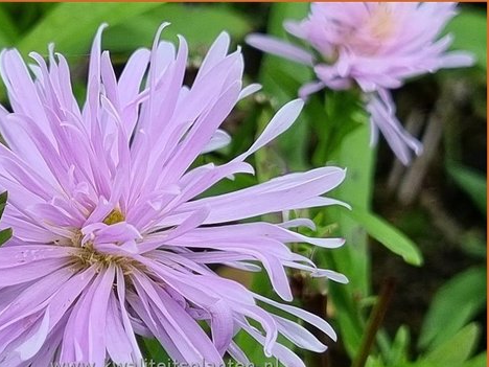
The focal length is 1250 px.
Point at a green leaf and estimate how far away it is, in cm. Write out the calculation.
Location: (352, 235)
Opposite edges: (348, 352), (356, 129)
Span in pixels = sqrt((356 - 348)**2 + (352 - 129)**2) = 223 px
Physical span ~ 3.2 cm
Depth = focal length * physical span / span in pixels = 1250 * 3.2 / 223 = 17.9 cm
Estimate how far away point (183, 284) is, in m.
0.122
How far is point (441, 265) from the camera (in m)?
0.220
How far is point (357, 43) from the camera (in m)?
0.169
